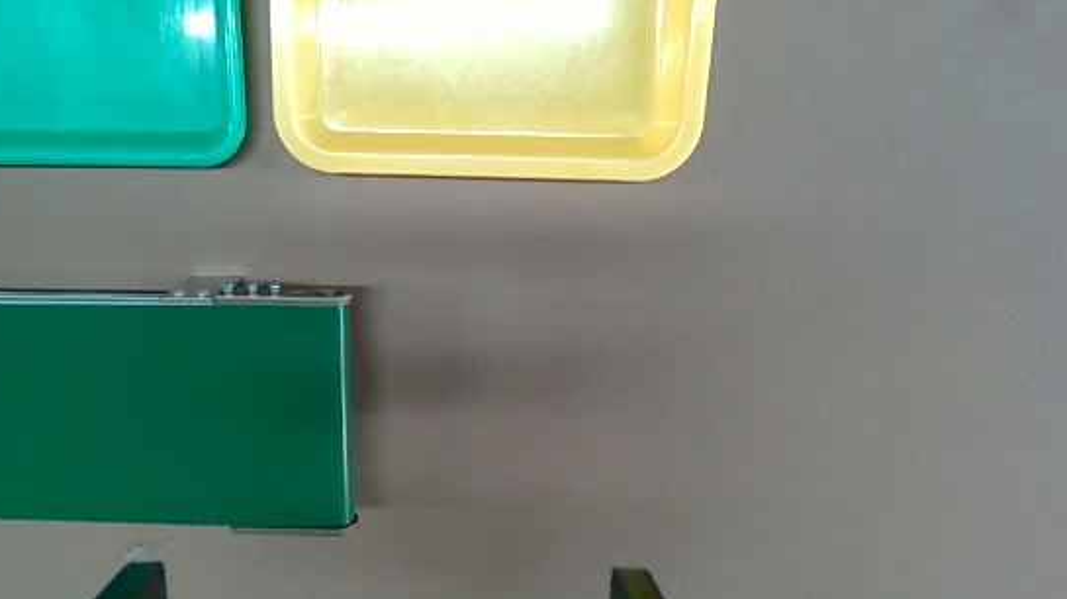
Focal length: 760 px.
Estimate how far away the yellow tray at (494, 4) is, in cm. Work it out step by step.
Physical size: about 26.4 cm
Opposite edges: (273, 9), (713, 9)
Size in pixels = 713 - 273 = 440 px
Depth = focal length * physical size / size in pixels = 760 * 26.4 / 440 = 45.6 cm
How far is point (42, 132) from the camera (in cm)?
49.9
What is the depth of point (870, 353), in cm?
52.6
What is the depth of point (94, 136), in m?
0.50
